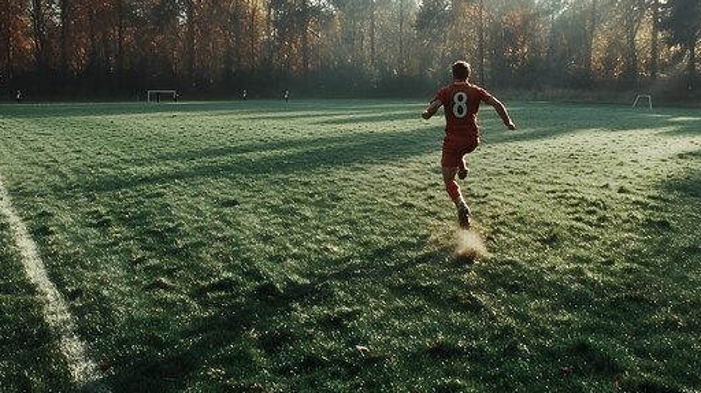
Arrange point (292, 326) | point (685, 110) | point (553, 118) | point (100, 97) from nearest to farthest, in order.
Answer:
point (292, 326)
point (553, 118)
point (685, 110)
point (100, 97)

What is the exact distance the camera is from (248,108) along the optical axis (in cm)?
4093

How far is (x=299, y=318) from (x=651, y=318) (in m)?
3.07

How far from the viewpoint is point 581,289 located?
19.2 feet

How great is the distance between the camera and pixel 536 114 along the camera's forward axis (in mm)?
35539

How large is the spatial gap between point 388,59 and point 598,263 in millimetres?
72607

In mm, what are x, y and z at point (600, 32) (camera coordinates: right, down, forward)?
(27889, -18353, 65091)

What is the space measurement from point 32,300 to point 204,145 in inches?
504

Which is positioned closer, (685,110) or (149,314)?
(149,314)

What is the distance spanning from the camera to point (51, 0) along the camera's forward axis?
2218 inches

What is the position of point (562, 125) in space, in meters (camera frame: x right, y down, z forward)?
(9.71, -3.27, 26.84)

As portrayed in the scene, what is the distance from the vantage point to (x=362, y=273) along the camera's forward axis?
21.1 ft

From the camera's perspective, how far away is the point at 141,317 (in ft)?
17.2

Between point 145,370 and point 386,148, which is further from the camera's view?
point 386,148

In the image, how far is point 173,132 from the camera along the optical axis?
22336mm

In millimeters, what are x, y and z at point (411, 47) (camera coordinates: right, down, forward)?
(7959, -19529, 76164)

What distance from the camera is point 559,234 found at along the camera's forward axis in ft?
25.9

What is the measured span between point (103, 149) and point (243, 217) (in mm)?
10120

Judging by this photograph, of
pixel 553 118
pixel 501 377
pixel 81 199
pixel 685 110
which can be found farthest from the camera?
pixel 685 110

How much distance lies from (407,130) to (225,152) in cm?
958

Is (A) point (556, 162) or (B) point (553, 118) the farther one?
(B) point (553, 118)

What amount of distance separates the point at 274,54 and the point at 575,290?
6764 centimetres

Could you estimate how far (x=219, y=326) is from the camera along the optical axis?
5.08 m
